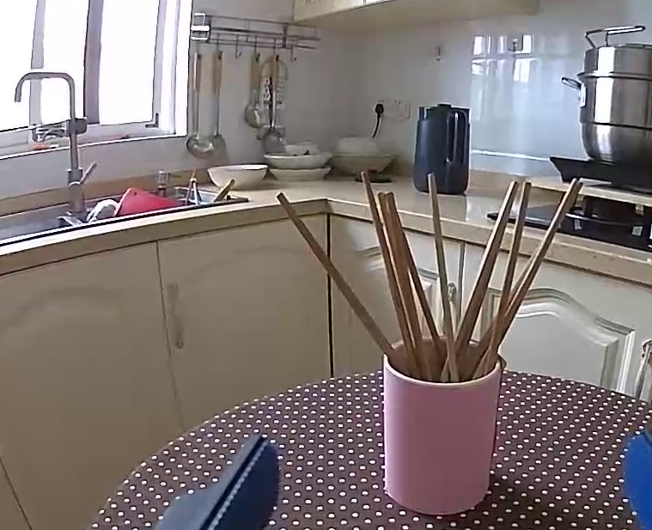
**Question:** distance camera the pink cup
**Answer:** 33.9 centimetres.

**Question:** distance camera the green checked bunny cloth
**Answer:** I'd need a view that shows the green checked bunny cloth, and this one doesn't.

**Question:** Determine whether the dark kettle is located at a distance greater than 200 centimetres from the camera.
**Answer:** No.

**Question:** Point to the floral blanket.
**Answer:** I can't find the floral blanket in this picture.

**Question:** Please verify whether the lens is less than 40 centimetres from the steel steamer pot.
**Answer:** No.

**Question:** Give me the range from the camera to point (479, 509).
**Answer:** 35.0 centimetres.

